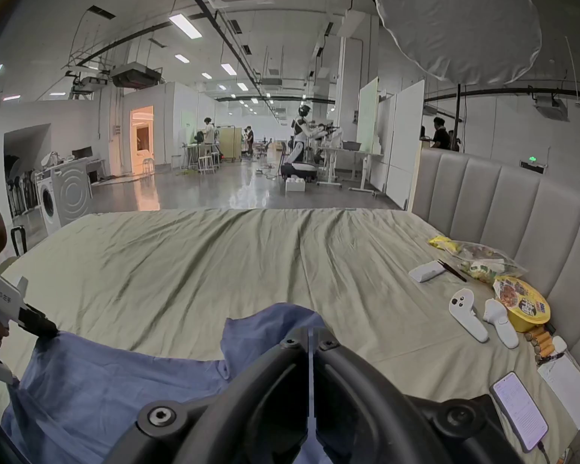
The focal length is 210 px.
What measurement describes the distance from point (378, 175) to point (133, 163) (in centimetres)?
734.5

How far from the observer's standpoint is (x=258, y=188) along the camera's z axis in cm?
377.4

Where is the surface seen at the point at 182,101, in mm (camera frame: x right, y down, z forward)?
(-3710, -4349, 5738)

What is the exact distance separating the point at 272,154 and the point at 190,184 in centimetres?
313.0

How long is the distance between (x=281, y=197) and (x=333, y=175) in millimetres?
1501

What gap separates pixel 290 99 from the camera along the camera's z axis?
6.173 metres

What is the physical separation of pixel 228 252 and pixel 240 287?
0.167 m

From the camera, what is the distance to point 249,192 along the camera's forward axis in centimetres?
354.7

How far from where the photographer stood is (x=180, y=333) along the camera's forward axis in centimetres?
32.1

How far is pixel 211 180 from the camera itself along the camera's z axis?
14.882 feet

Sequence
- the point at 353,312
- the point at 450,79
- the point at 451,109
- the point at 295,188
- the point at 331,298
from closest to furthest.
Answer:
the point at 353,312 < the point at 331,298 < the point at 450,79 < the point at 295,188 < the point at 451,109

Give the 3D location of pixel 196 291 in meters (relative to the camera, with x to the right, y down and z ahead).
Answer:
(-0.209, 0.128, 0.431)

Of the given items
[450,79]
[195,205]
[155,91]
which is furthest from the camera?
[155,91]

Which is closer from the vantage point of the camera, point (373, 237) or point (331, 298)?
point (331, 298)

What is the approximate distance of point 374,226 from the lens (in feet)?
2.649

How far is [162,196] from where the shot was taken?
3452 mm

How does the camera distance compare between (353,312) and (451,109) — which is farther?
(451,109)

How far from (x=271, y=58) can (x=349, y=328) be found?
8.345 m

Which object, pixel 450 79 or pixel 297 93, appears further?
pixel 297 93

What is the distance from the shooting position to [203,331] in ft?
1.094

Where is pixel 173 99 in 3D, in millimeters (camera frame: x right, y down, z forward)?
(-3817, -4194, 5352)

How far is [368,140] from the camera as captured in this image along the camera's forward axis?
344.9 centimetres

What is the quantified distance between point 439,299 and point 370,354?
0.250 m
